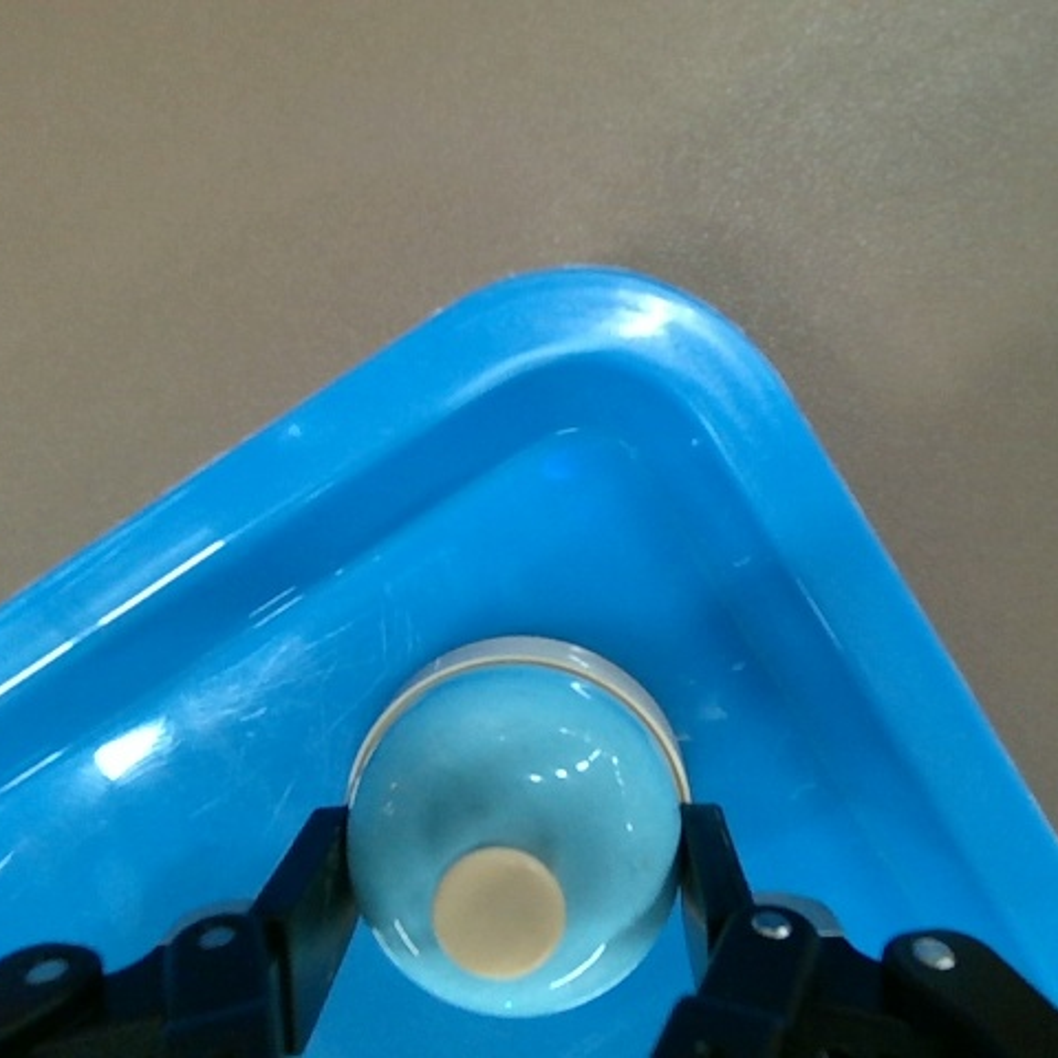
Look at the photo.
Q: In the real world, how wide is the light blue domed bell?
A: I'd put it at 0.054 m.
Q: Tell me the distance from the camera to the light blue domed bell.
A: The camera is 0.130 m from the light blue domed bell.
